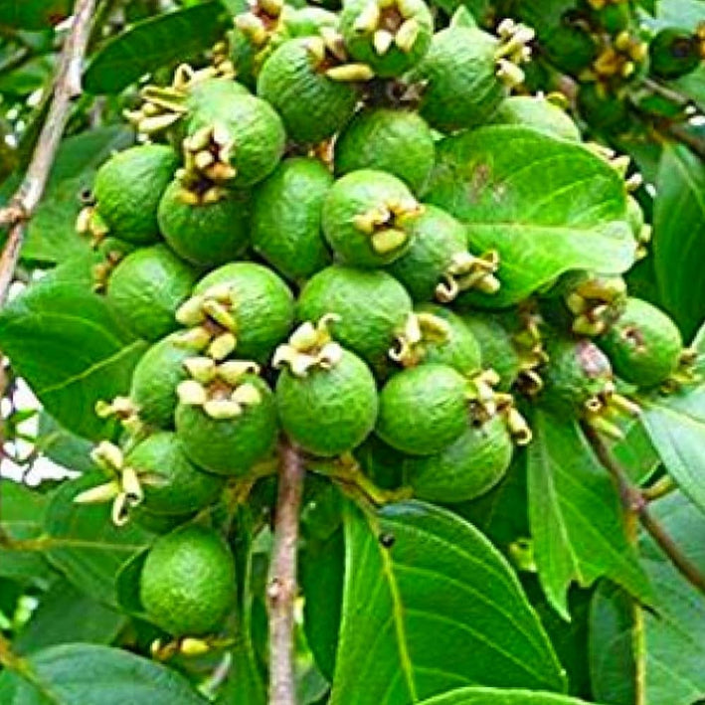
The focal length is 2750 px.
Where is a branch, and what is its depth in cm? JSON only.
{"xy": [284, 577], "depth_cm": 77.4}
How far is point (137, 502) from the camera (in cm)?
80.5
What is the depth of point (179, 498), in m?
0.80
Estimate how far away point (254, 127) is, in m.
0.80
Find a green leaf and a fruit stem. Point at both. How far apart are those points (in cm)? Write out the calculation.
Green leaf: pixel (432, 613), depth: about 82.8 cm
Fruit stem: pixel (359, 481), depth: about 82.5 cm
Offset across the image: about 4.5 cm
Depth offset = 82.8 - 82.5 = 0.3 cm
Total distance = sqrt(offset across the image^2 + depth offset^2) = sqrt(4.5^2 + 0.3^2) = 4.5 cm
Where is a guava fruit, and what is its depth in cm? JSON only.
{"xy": [324, 393], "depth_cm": 77.3}
